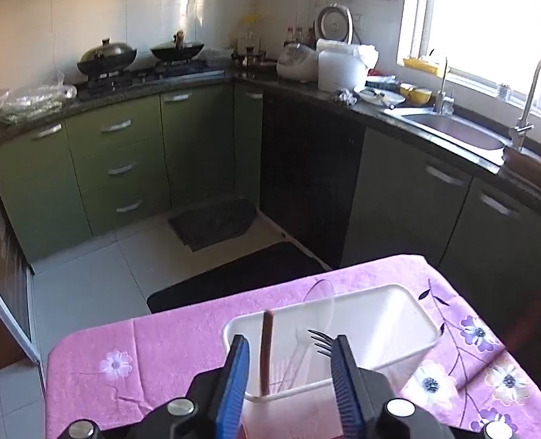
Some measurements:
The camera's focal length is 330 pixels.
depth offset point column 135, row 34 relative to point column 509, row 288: 0.901 m
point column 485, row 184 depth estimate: 0.728 m
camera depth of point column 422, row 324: 0.214 m
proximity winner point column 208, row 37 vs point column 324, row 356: Point column 324, row 356
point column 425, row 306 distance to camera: 0.426 m
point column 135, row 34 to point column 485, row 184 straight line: 1.918 m
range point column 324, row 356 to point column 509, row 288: 0.802 m
